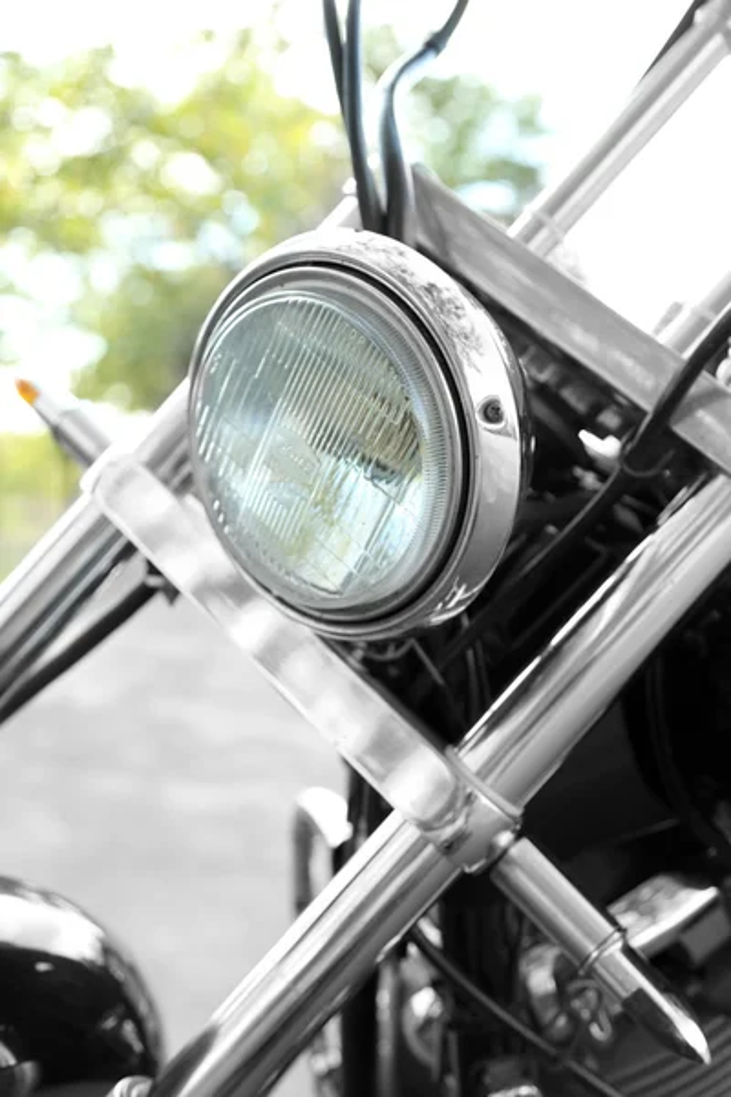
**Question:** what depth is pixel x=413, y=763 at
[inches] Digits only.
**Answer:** 34.5

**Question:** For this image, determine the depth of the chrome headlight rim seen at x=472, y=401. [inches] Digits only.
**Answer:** 31.7

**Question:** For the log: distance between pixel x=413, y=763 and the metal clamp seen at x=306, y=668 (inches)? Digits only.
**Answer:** 2.8

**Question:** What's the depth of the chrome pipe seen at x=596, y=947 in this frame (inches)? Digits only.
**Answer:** 34.7

